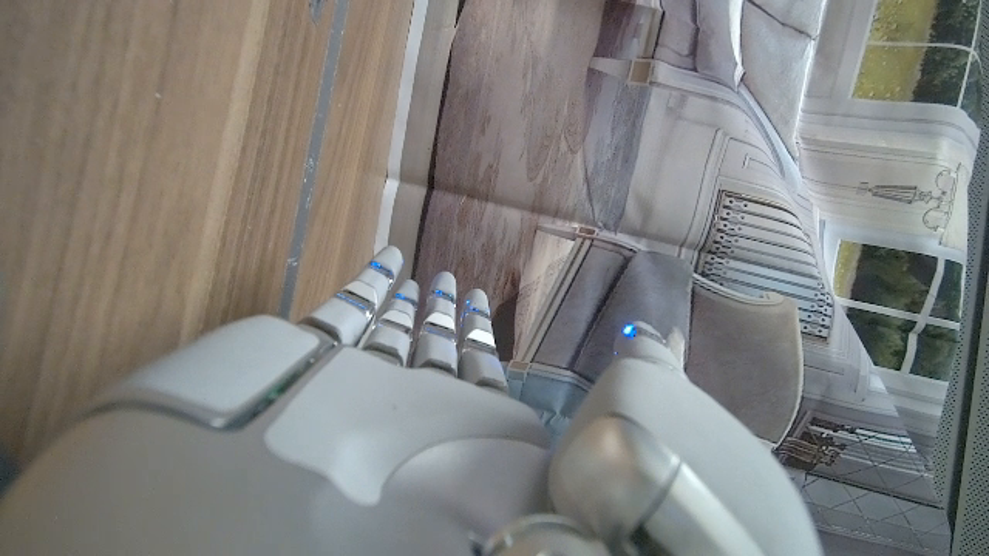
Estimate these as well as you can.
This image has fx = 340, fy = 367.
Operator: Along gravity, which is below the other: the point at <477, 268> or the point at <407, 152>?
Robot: point at <407, 152>
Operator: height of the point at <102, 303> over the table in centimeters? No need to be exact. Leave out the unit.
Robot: 0
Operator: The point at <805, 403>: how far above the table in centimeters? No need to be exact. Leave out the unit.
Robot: 59
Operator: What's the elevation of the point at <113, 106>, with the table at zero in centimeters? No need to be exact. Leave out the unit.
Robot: 0
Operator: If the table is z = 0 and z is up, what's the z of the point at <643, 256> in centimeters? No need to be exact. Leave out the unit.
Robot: 34
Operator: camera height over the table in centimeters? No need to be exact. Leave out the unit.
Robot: 11
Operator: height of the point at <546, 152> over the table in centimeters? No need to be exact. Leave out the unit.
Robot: 19
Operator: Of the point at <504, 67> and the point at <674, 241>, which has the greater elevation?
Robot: point at <674, 241>
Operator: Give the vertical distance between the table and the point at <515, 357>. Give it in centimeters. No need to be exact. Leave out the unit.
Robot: 21
